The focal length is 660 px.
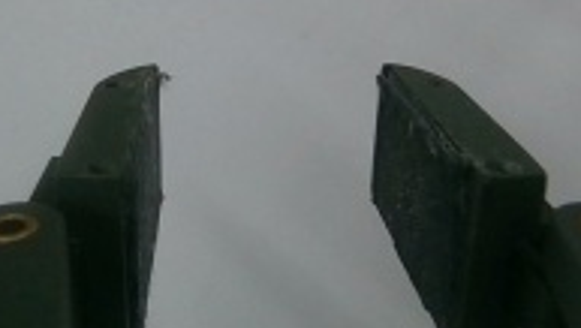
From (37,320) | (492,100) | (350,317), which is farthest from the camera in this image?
(492,100)

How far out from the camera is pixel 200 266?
0.163 meters

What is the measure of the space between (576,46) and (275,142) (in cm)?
8.8

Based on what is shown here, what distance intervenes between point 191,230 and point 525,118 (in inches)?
3.60

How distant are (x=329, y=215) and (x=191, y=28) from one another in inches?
2.88

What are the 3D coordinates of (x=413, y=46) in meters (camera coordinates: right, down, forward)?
(0.035, -0.034, 0.190)

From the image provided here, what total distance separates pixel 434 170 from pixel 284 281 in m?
0.084

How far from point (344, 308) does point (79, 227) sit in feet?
0.313

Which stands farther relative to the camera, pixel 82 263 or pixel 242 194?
pixel 242 194

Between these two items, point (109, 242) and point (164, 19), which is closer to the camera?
point (109, 242)

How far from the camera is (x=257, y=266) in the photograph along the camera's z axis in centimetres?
16.3

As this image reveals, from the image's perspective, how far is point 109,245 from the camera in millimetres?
74

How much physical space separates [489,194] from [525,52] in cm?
12.6

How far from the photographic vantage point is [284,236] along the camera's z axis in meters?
0.166

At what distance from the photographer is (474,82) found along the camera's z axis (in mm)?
183

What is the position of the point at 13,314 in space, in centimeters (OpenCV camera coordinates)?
(-2.4, 1.3, 5.6)

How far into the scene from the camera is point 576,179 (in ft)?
0.558

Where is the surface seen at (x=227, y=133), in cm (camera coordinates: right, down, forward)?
(-1.8, -0.8, 18.0)

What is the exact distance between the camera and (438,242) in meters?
0.084

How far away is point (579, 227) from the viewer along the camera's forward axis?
7.3 centimetres

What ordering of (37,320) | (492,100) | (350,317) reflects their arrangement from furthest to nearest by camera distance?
1. (492,100)
2. (350,317)
3. (37,320)

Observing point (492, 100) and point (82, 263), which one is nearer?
point (82, 263)

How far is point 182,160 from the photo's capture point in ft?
0.578
